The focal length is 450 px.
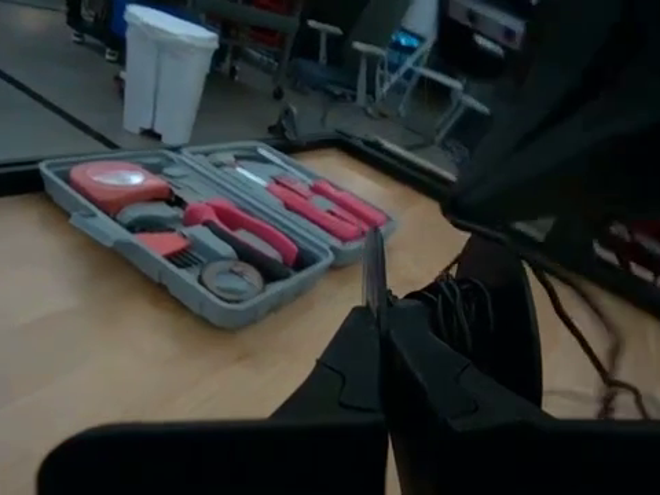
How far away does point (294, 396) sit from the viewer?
65 millimetres

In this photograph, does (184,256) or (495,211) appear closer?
(495,211)

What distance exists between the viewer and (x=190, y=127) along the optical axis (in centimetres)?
260.0

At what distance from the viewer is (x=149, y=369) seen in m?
0.236

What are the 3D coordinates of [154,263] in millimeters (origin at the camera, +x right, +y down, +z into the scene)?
(-108, 10, 278)

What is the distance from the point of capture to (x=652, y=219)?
0.144 meters

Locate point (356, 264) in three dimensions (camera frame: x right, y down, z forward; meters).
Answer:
(0.024, 0.016, 0.402)

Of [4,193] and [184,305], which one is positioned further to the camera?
[4,193]

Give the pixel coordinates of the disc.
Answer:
(376, 272)

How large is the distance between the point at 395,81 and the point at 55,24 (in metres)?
3.242

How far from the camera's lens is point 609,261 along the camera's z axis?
0.568 metres

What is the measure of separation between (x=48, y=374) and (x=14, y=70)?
10.873 feet

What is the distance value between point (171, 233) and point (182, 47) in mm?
2283

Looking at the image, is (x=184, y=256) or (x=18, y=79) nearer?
(x=184, y=256)

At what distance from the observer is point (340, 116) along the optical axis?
356.9 centimetres

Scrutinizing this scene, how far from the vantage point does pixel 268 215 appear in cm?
37.7

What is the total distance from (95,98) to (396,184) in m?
2.783

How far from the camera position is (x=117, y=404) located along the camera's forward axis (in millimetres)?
213
